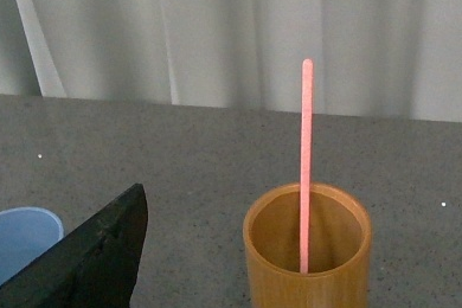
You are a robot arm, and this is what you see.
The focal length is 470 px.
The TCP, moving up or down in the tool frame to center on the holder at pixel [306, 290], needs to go 6 in down.
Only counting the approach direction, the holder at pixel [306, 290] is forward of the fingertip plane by 4 in.
